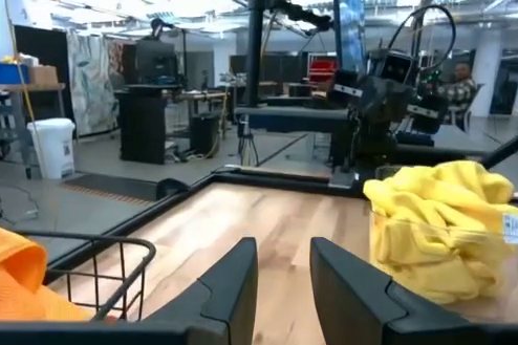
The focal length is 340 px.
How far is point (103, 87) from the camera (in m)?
5.60
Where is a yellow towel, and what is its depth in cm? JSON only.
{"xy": [440, 246], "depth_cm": 35.5}
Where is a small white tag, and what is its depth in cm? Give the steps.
Pixel: (513, 220)
Edges: (512, 214), (516, 243)
Apparent size = sqrt((516 - 512)^2 + (243 - 214)^2) = 29 px
Physical size: about 3.1 cm
Depth = focal length * physical size / apparent size = 340 * 3.1 / 29 = 36.3 cm
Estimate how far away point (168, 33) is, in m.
4.96
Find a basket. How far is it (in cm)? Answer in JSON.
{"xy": [109, 304], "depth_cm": 23.4}
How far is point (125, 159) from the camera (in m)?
4.51
